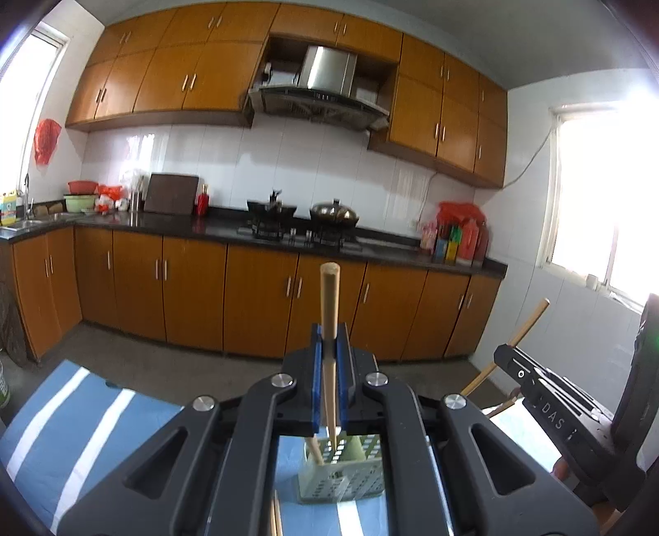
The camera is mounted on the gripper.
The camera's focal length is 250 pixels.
distance camera to point (519, 240) ... 1.47 m
depth offset point (493, 235) relative to point (213, 137) ... 0.23 m
point (350, 253) depth from viewpoint ... 1.34 m
proximity winner point (375, 327) vs point (204, 391) ... point (204, 391)
